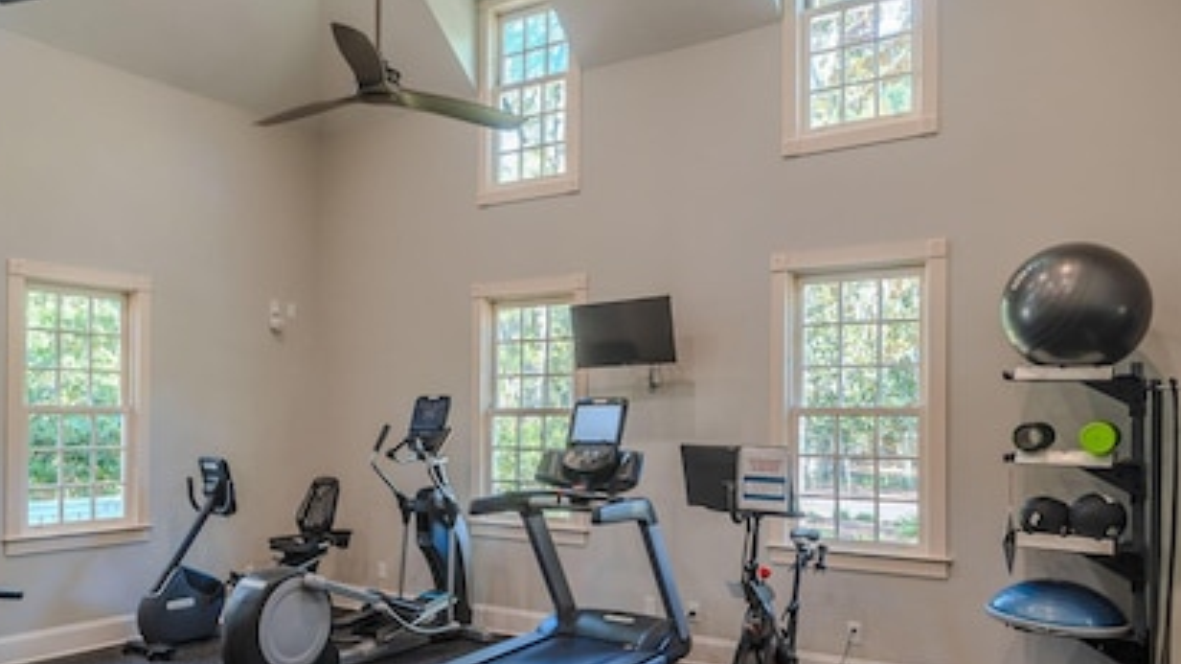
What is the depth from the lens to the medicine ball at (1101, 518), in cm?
446.5
